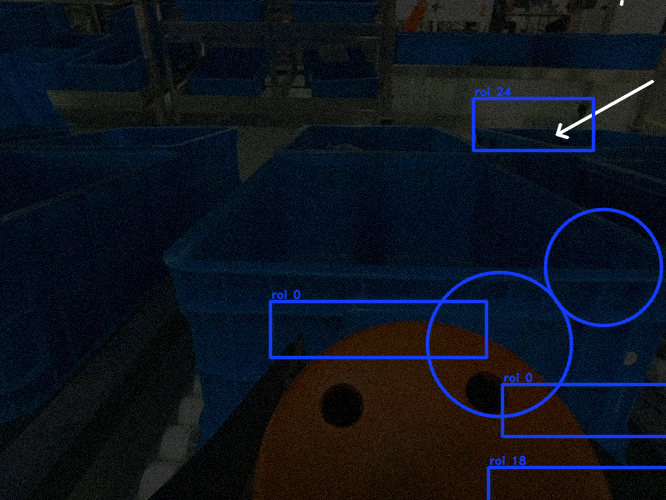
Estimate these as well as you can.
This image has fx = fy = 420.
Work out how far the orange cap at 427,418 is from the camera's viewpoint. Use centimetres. about 6.4 cm
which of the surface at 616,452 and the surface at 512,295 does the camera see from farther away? the surface at 616,452
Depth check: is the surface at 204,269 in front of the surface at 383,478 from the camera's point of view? no
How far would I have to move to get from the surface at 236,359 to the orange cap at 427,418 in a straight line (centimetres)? about 21.2 cm
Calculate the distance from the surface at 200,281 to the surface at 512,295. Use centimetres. about 18.0 cm
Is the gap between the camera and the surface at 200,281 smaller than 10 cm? no
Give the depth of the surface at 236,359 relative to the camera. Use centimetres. about 25.9 cm
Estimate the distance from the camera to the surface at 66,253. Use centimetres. about 38.1 cm
